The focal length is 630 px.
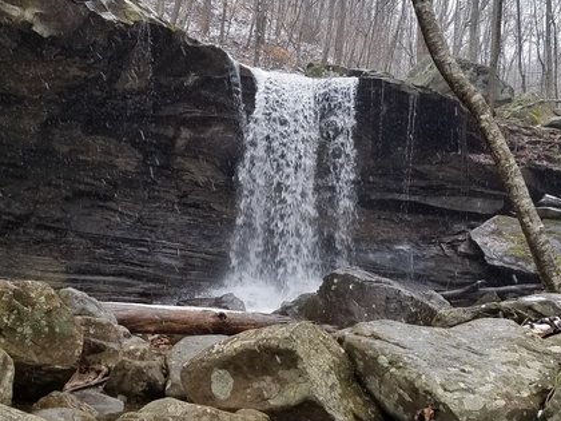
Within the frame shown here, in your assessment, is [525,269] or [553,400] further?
[525,269]

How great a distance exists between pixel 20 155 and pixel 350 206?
22.5 ft

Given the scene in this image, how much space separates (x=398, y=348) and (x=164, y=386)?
5.04 feet

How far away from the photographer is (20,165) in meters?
10.9

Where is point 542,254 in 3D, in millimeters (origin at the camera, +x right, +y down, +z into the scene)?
(2573, 426, 6262)

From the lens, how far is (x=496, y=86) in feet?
50.6

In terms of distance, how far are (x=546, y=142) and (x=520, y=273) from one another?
13.3 ft

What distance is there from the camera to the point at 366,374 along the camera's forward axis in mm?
3517

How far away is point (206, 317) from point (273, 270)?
6.78m

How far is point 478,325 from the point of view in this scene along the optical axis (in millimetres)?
4167

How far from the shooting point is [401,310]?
764cm

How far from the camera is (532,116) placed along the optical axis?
15.6 m

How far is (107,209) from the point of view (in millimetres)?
11973

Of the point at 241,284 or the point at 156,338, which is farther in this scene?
the point at 241,284

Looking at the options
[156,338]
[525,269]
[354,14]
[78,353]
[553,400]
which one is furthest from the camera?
[354,14]

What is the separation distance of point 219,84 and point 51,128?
10.6 ft

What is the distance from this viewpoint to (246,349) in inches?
131

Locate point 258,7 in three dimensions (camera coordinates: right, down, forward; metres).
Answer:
(-0.70, -6.44, 19.68)

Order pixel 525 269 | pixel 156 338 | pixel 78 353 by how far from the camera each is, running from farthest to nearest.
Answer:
1. pixel 525 269
2. pixel 156 338
3. pixel 78 353

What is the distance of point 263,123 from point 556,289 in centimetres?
818

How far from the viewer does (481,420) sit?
3.07 m

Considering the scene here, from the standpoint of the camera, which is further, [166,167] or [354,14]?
[354,14]

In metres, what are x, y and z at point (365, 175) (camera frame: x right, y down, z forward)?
(1.86, -0.78, 13.89)
